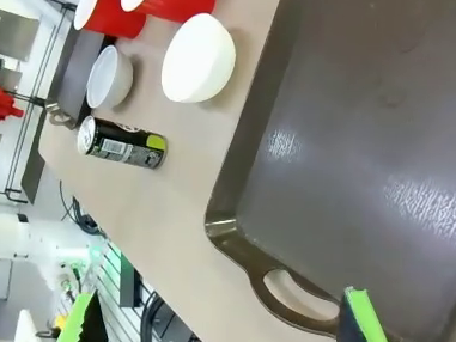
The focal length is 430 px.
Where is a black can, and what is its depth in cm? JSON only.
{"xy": [107, 140], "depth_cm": 54.4}
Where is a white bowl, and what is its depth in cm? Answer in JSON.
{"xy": [200, 59], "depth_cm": 49.2}
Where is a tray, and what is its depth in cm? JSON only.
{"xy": [370, 172], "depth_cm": 34.6}
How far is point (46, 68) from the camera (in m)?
4.220
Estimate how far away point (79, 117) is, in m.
0.881
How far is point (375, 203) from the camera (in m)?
0.337
